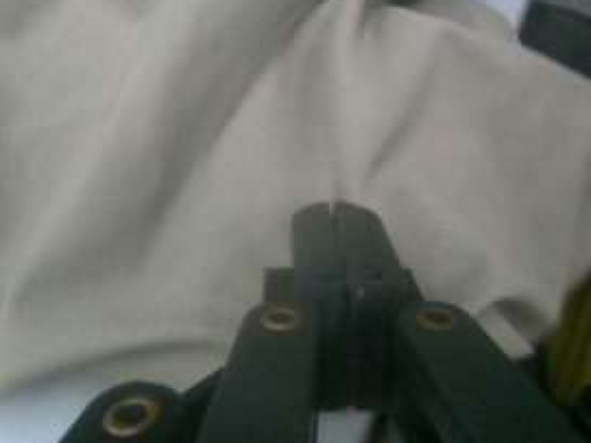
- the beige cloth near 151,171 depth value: 11 cm
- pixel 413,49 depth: 12 cm
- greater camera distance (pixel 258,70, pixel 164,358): pixel 258,70
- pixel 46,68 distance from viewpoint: 13 cm
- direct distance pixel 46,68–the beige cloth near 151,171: 5 cm
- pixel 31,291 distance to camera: 10 cm
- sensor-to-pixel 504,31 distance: 13 cm
